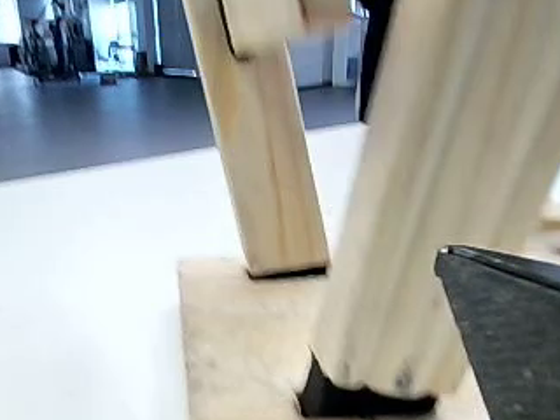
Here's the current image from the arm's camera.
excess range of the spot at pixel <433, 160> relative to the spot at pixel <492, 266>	3.0 cm
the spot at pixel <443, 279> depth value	9.7 cm
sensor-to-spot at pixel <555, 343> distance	7.1 cm
